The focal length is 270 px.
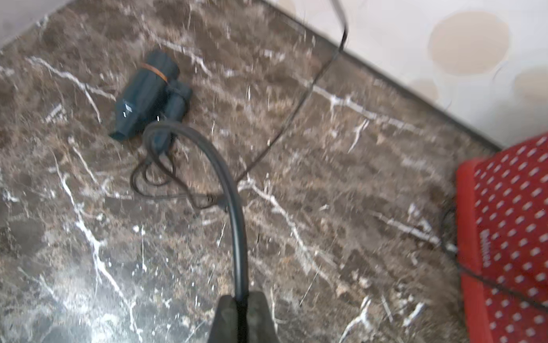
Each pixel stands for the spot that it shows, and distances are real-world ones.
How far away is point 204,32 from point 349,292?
1.721ft

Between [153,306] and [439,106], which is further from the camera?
[439,106]

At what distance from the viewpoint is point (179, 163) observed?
1.438 feet

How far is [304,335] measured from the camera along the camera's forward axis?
37.5 centimetres

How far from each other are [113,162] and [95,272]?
0.17 metres

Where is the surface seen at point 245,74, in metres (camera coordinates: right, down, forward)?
(-0.058, -0.179, 0.513)

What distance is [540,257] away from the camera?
320mm

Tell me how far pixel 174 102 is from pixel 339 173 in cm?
30.2

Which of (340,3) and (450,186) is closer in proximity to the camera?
(450,186)

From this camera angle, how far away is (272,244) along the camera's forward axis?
41.1cm

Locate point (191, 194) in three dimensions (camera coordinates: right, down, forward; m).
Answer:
(-0.136, 0.035, 0.422)

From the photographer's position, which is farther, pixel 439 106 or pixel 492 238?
pixel 439 106

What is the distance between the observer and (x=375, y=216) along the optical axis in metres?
0.44

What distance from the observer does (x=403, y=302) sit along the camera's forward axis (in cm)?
40.4

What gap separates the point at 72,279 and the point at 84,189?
0.425ft

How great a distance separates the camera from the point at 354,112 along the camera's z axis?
507mm

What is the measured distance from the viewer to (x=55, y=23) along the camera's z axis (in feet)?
1.70

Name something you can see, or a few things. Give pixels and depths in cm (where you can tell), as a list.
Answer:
- dark teal hair dryer (147,94): 41.6 cm
- red dotted toaster (541,229): 32.4 cm
- cord (232,200)
